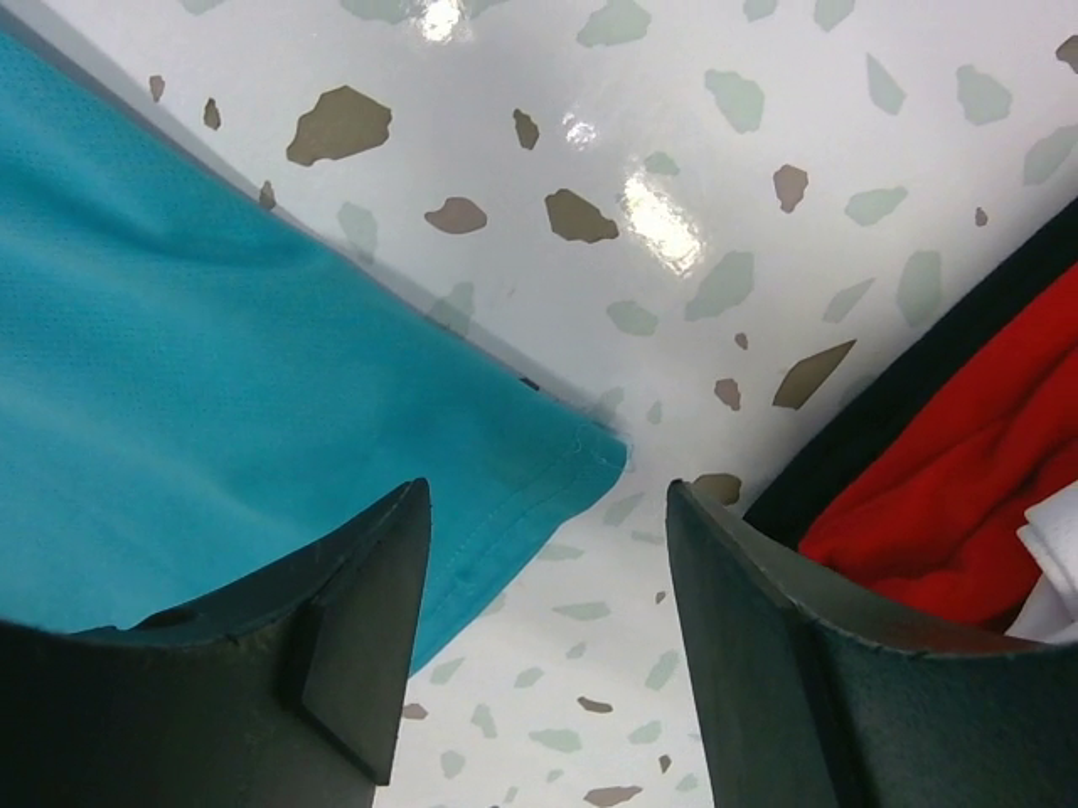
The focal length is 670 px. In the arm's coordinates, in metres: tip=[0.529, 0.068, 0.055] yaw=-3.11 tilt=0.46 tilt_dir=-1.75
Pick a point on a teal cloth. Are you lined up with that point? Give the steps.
Teal cloth: pixel (219, 391)
Spot straight below the gripper: (533, 423)
Offset right in the picture ≈ -0.083 m
Offset up in the picture ≈ 0.012 m
Picture right, in the arm's axes = (cos(yaw), sin(yaw)) = (cos(-3.11), sin(-3.11)) = (-1.000, -0.032)
Picture up, in the arm's axes = (-sin(yaw), cos(yaw)) = (0.032, -1.000)
Move = offset right * picture right + offset up * picture up = -0.083 * (-1.000, -0.032) + 0.012 * (0.032, -1.000) = (0.083, -0.009) m
Goal = tip + move = (0.529, 0.068) + (0.083, -0.009) = (0.612, 0.059) m
Length of the move = sqrt(0.083^2 + (-0.009)^2) = 0.083 m
Lined up (within 0.02 m)? 0.083 >= 0.02, so no
